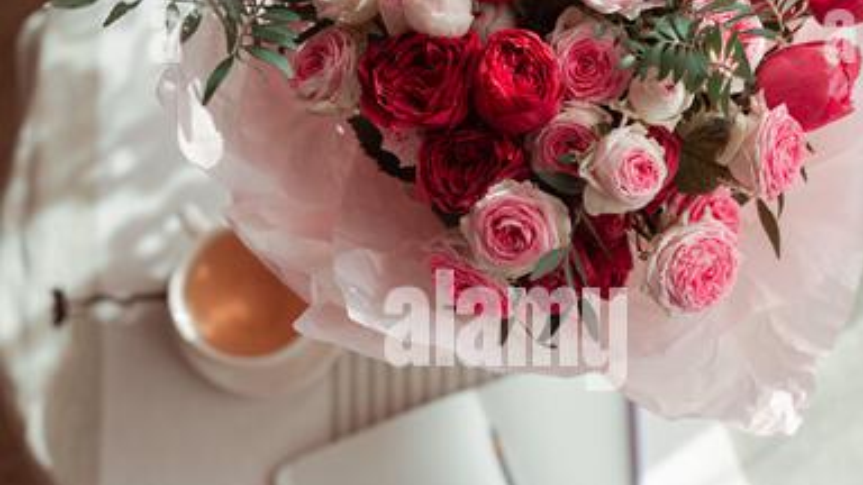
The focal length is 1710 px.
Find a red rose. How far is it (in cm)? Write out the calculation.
Pixel: (416, 81)
Edges: (362, 97), (473, 66)
Apparent span = sqrt((473 - 362)^2 + (97 - 66)^2) = 115 px
Physical span: about 5.0 cm
Depth = focal length * physical span / apparent span = 1710 * 5.0 / 115 = 74.3 cm
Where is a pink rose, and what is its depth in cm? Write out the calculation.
Pixel: (515, 227)
Edges: (470, 245), (567, 209)
Apparent span = sqrt((567 - 470)^2 + (245 - 209)^2) = 103 px
Physical span: about 4.5 cm
Depth = focal length * physical span / apparent span = 1710 * 4.5 / 103 = 74.7 cm
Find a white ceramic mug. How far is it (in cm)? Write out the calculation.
Pixel: (241, 367)
Edges: (169, 295), (304, 387)
Apparent span = sqrt((304 - 169)^2 + (387 - 295)^2) = 163 px
Physical span: about 9.3 cm
Depth = focal length * physical span / apparent span = 1710 * 9.3 / 163 = 97.6 cm
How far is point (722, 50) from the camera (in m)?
0.751
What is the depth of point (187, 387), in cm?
99.1
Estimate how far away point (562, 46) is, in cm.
74.7
